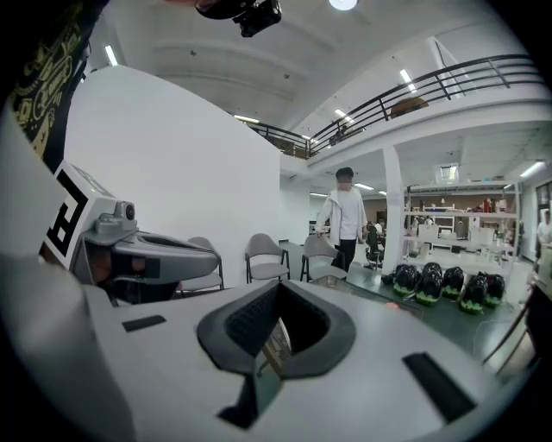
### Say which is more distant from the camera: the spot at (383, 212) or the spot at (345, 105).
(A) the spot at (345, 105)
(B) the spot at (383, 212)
B

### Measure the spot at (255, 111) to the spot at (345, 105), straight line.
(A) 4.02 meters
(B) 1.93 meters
A

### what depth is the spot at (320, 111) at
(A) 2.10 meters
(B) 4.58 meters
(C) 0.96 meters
B

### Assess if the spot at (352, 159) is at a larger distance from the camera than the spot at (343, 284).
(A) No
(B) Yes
B

